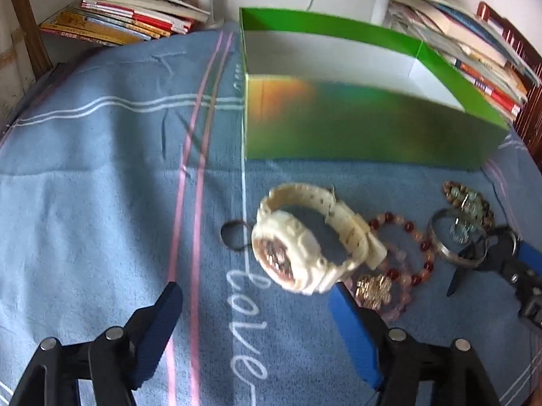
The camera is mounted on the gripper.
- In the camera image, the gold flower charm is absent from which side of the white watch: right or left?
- Left.
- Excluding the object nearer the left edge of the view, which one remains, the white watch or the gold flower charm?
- The gold flower charm.
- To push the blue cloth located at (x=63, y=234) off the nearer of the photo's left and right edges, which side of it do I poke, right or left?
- Right.
